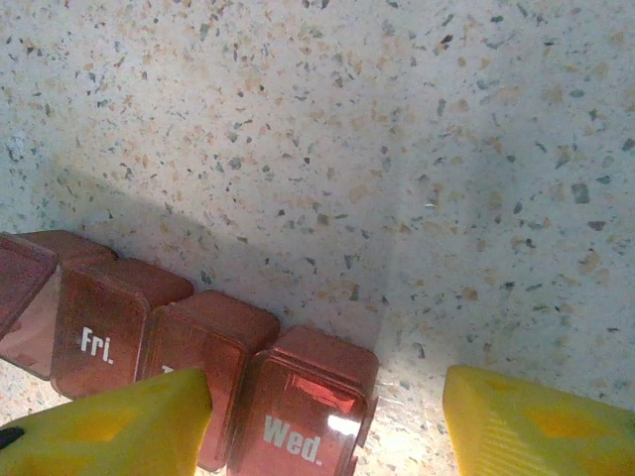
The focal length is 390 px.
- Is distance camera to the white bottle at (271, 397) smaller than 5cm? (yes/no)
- no white bottle in this image
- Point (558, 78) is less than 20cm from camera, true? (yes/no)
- yes
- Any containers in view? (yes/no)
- yes
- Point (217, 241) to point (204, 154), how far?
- approximately 2.5cm
